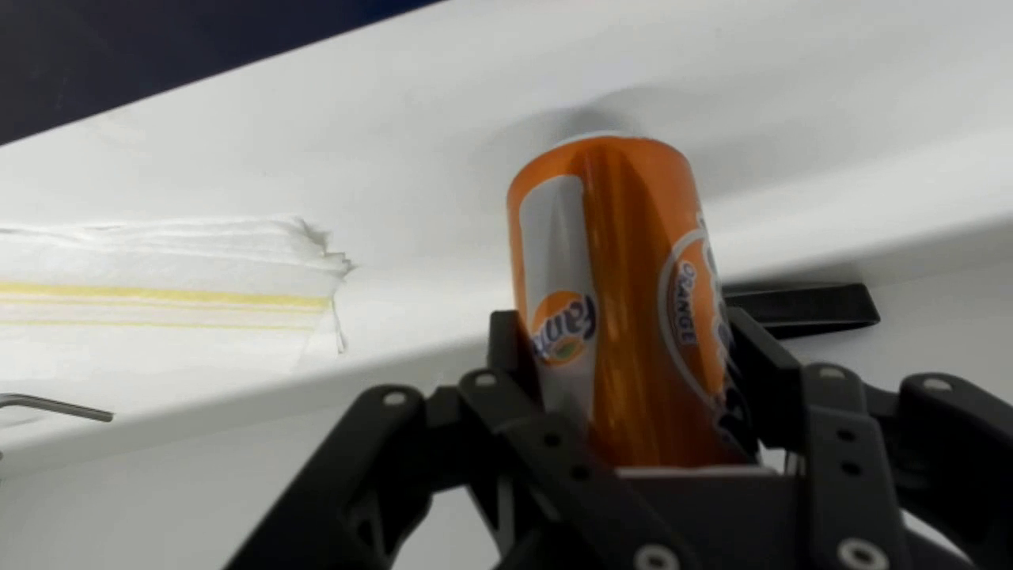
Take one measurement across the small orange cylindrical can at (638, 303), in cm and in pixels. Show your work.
Physical span ≈ 5.1 cm
Edge pixels: (522, 326), (720, 287)
Apparent span = √((720 - 522)² + (326 - 287)²) = 202 px
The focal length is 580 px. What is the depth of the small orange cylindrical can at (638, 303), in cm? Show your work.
Distance = focal length × physical span / apparent span = 580 × 5.1 / 202 = 14.6 cm
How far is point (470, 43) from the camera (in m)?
0.148
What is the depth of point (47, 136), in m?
0.155
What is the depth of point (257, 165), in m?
0.179
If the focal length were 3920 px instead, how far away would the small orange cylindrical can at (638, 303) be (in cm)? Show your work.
Distance = focal length × physical span / apparent span = 3920 × 5.1 / 202 = 99.0 cm
